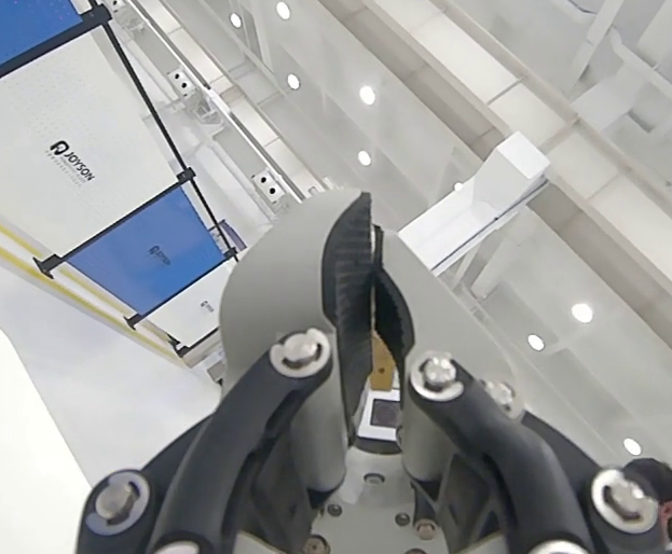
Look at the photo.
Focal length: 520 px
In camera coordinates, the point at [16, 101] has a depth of 2.42 metres.
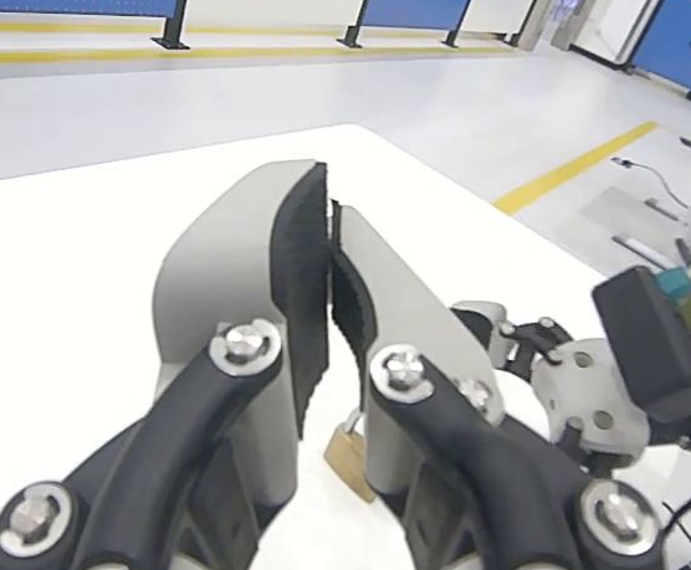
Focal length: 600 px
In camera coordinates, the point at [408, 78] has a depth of 3.36 metres.
